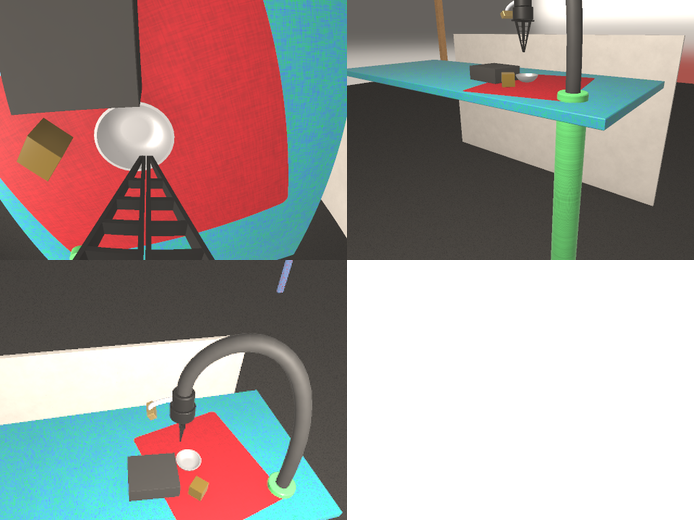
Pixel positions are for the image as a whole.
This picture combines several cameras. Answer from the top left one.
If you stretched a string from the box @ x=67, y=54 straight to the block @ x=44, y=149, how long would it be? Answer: Somewhere around 110 mm.
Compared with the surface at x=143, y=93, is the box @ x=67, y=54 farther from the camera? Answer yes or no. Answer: No
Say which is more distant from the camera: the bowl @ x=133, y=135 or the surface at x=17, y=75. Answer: The bowl @ x=133, y=135 is farther.
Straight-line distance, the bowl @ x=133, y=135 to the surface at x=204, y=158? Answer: Roughly 96 mm.
